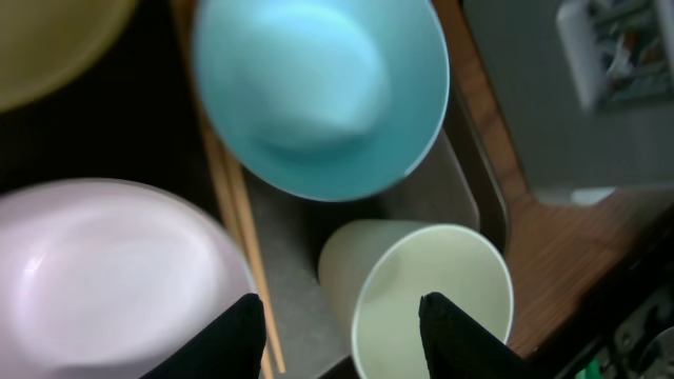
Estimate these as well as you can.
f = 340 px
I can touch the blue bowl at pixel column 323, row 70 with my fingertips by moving 0.9 cm to the left, 4.8 cm up and 13.4 cm forward.
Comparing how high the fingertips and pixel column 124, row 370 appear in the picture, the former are higher.
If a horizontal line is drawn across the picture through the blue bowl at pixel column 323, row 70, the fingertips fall below it.
